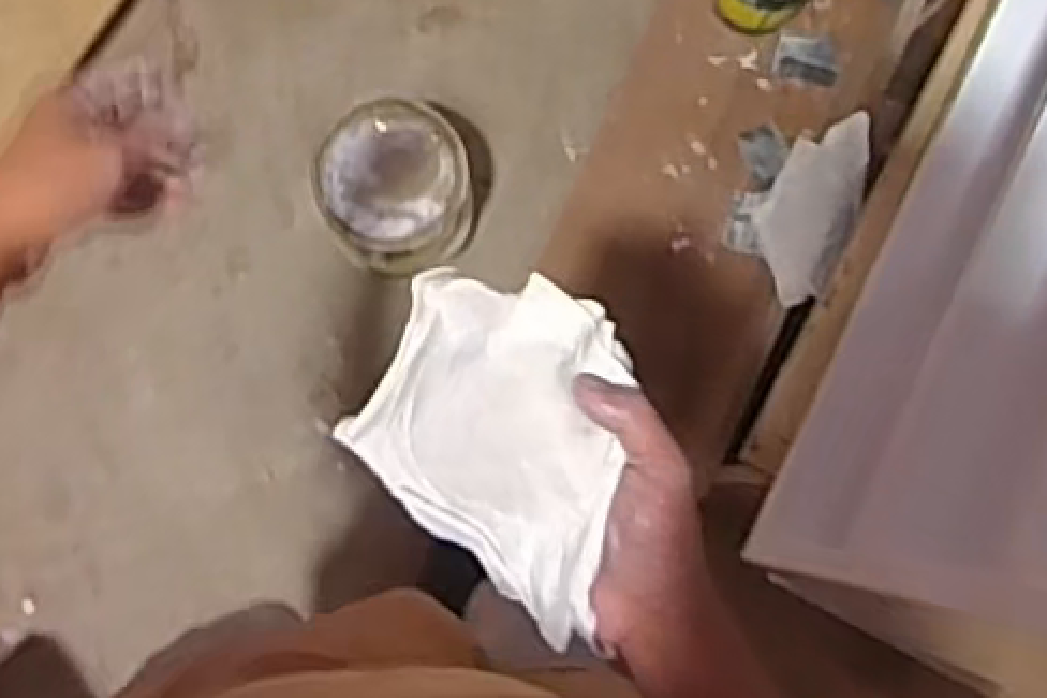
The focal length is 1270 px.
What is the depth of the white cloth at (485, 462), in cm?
60.8
